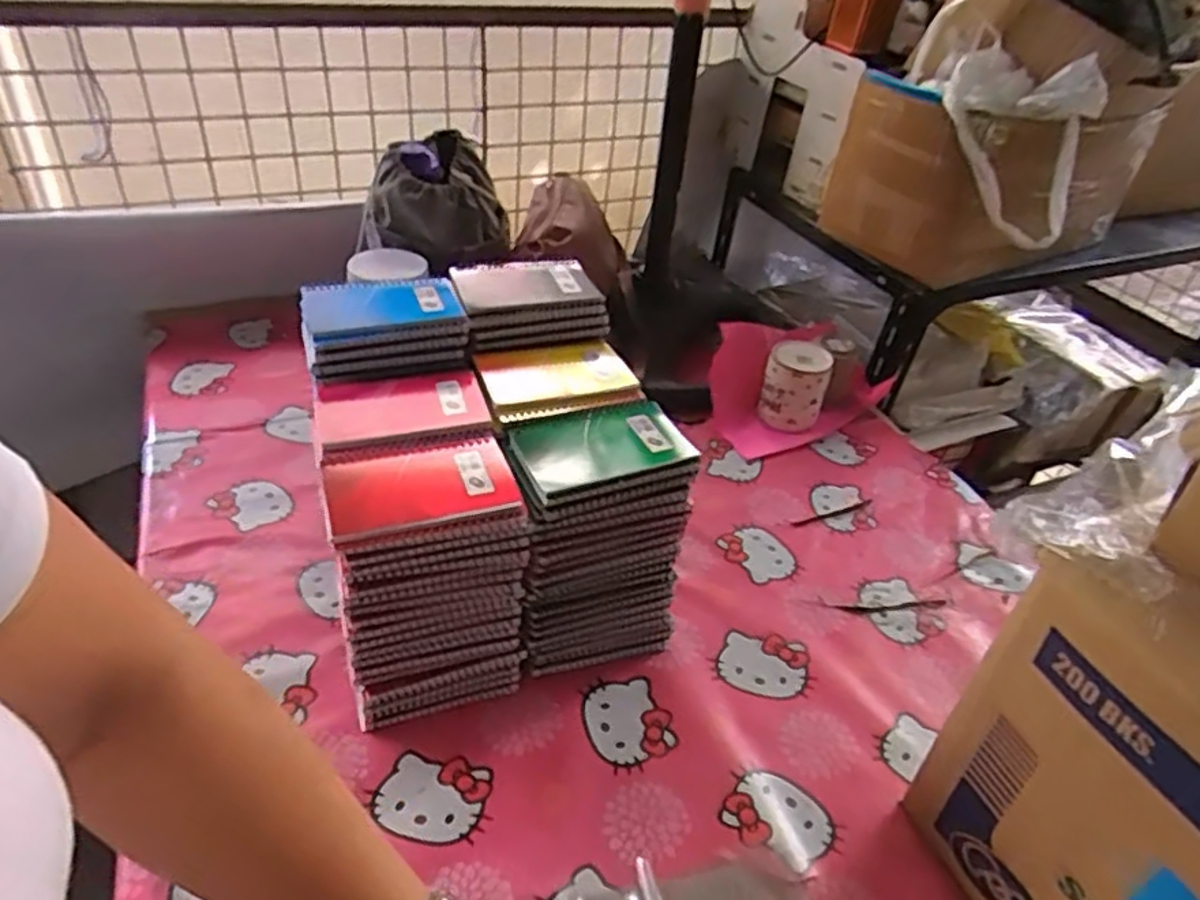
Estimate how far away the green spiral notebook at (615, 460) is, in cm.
63.7
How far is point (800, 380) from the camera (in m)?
1.010
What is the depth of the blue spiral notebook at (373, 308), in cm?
71.5
